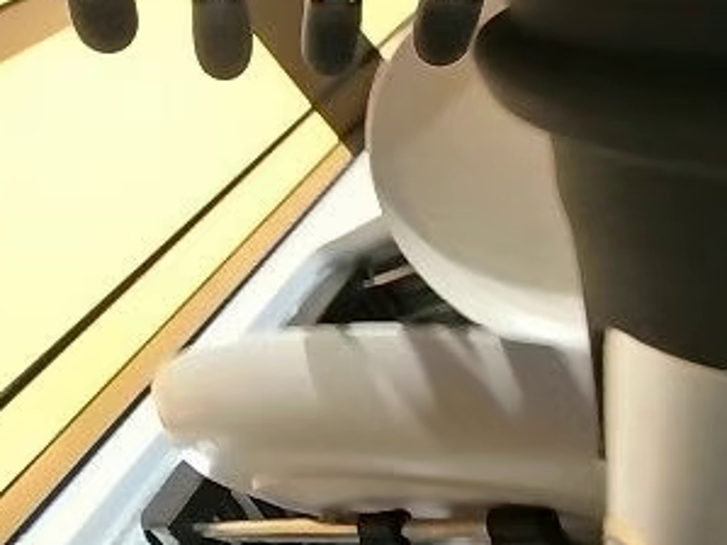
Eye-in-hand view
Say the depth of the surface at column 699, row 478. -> 9.9 centimeters
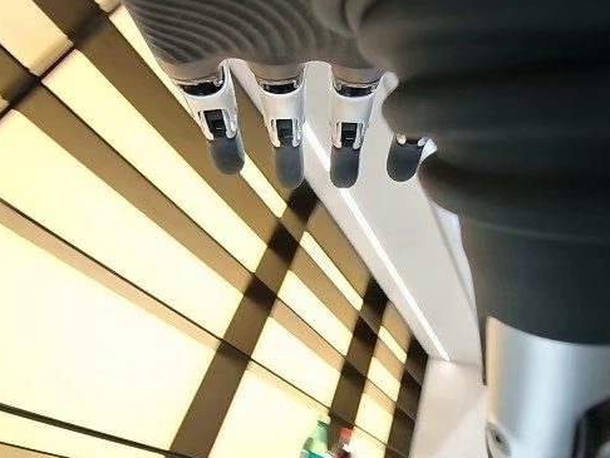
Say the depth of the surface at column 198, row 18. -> 8.5 centimeters
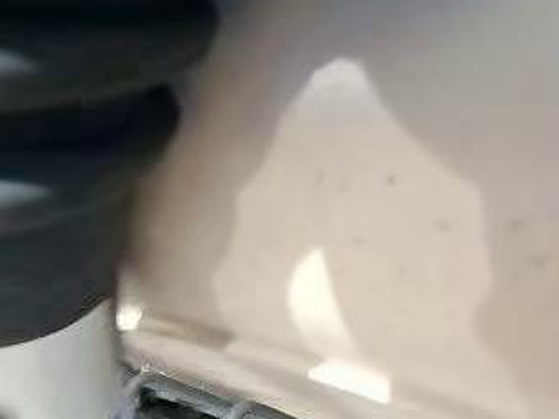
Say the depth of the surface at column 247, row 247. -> 8.8 centimeters
